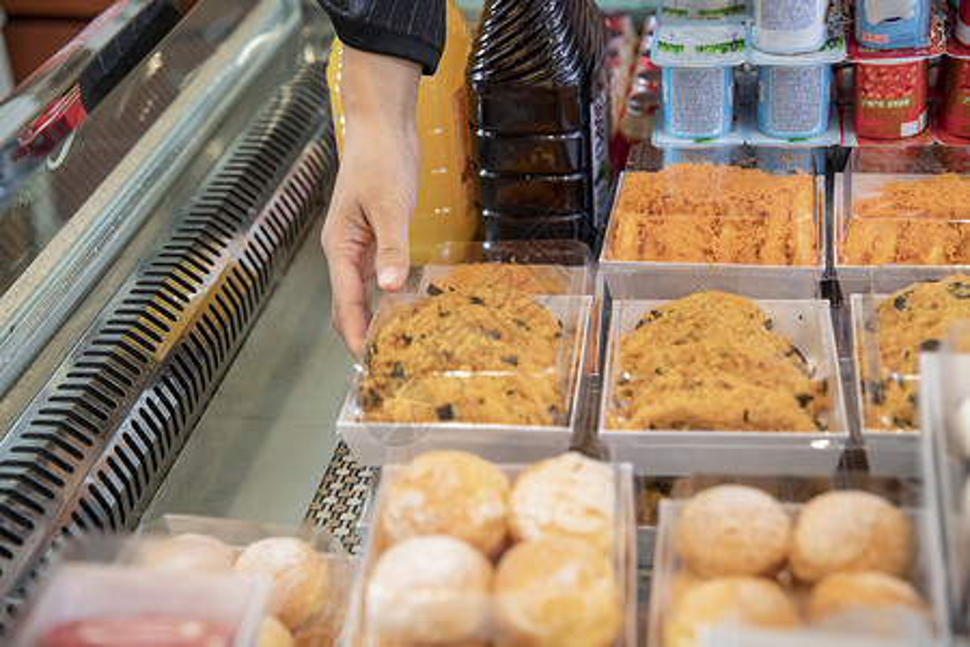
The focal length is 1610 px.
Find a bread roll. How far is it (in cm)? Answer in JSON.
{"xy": [449, 501], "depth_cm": 89.0}
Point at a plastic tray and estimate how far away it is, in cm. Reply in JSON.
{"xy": [470, 432], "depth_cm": 97.9}
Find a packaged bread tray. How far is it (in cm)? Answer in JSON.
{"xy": [468, 372], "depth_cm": 101.9}
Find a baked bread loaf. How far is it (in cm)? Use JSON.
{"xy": [714, 372], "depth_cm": 100.8}
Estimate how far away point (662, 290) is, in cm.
115.1
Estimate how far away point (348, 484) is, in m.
1.127
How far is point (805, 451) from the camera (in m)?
0.970
